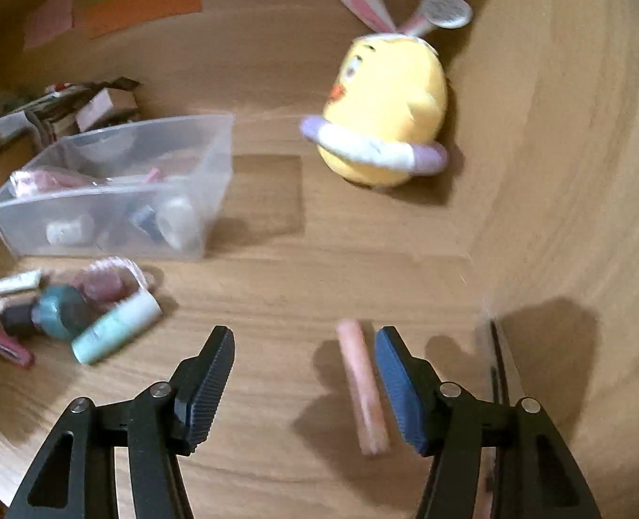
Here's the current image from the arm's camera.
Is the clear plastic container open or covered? The clear plastic container is open at the top.
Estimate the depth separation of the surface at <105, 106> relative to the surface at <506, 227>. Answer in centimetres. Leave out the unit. 8.0
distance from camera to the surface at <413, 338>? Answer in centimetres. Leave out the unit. 18.6
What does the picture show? Two black gripper fingers reach toward a pinkish stick on a wood-grain surface, with a yellow plush chick, a clear plastic bin and assorted small items nearby.
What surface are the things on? A light wood-grain surface
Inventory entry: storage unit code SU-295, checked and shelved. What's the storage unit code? The storage unit code is SU-295.
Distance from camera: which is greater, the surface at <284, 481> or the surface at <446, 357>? surface at <446, 357>
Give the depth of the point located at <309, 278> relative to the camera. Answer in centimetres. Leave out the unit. 21.8
